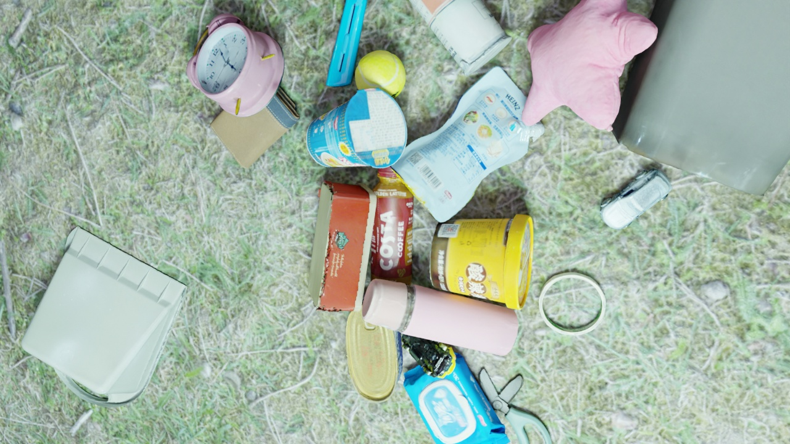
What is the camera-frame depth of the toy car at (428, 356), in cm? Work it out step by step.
Edges: (402, 345), (455, 357)
Real span parallel to the image plane ~ 7.5 cm
Span in the image = sqrt((455 - 402)**2 + (357 - 345)**2) = 54 px
Focal length ~ 570 px
Distance from the camera = focal length * real span / span in the image = 570 * 7.5 / 54 = 79.2 cm
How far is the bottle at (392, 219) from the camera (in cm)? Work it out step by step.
Edges: (390, 167), (386, 280)
Real span parallel to the image plane ~ 15.4 cm
Span in the image = sqrt((390 - 386)**2 + (280 - 167)**2) = 113 px
Distance from the camera = focal length * real span / span in the image = 570 * 15.4 / 113 = 77.7 cm
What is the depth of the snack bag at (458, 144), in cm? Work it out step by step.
Edges: (413, 196), (524, 95)
Real span parallel to the image plane ~ 19.0 cm
Span in the image = sqrt((524 - 413)**2 + (196 - 95)**2) = 150 px
Distance from the camera = focal length * real span / span in the image = 570 * 19.0 / 150 = 72.2 cm
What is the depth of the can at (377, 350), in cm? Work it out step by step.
Edges: (360, 310), (360, 394)
Real span parallel to the image plane ~ 12.1 cm
Span in the image = 394 - 310 = 84 px
Distance from the camera = focal length * real span / span in the image = 570 * 12.1 / 84 = 82.1 cm
